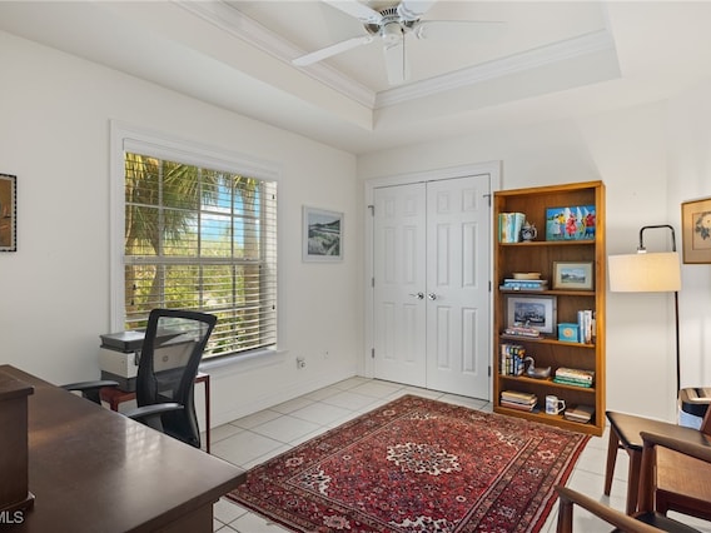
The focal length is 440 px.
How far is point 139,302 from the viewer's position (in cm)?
293

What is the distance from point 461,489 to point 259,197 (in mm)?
2752

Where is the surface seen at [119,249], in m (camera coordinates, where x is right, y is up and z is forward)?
(-1.53, 0.11, 2.77)

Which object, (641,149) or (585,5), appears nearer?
(585,5)

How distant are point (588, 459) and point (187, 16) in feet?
12.1

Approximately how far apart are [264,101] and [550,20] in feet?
6.57

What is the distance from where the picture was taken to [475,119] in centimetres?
380

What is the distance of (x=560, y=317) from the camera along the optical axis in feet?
12.4

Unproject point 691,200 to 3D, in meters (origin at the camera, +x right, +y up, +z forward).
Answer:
(2.31, 0.45, 3.11)

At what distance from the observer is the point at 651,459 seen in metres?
1.66

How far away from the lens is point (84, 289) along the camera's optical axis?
2588mm

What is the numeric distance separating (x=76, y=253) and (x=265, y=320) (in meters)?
1.73

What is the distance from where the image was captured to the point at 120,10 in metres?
2.12

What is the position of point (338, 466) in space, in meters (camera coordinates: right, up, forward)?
(-0.11, -1.25, 2.72)

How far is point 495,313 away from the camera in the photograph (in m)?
3.78

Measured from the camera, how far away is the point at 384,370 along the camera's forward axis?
190 inches

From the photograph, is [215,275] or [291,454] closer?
[291,454]

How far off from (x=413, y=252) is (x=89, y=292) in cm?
301

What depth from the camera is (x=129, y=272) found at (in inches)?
113

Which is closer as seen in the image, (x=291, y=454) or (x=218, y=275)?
(x=291, y=454)

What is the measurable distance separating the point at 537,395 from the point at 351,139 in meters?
2.94
